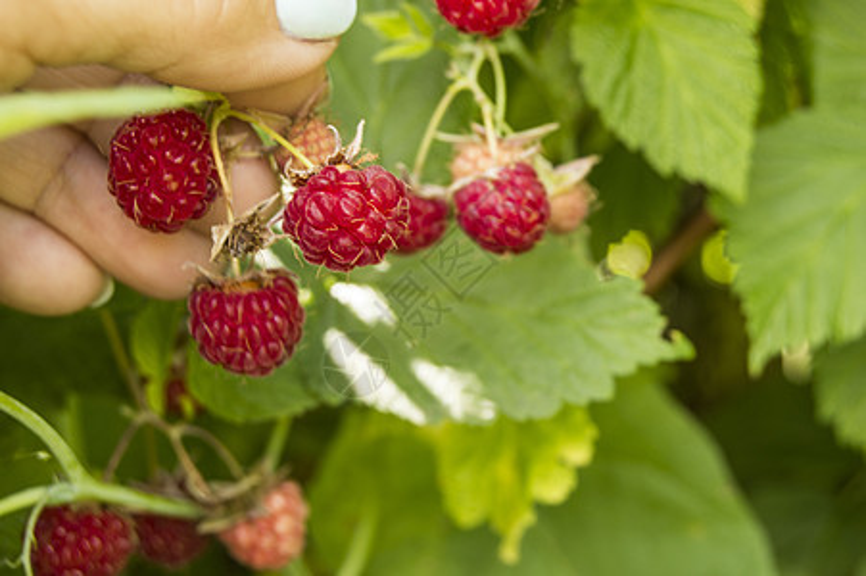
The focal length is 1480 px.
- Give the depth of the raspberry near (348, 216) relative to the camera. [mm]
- 192 millimeters
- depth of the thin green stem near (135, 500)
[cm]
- 24.1 centimeters
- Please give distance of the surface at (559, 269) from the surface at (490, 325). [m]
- 0.017 meters
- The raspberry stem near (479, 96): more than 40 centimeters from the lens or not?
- Nope
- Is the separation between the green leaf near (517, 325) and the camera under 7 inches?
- Nope
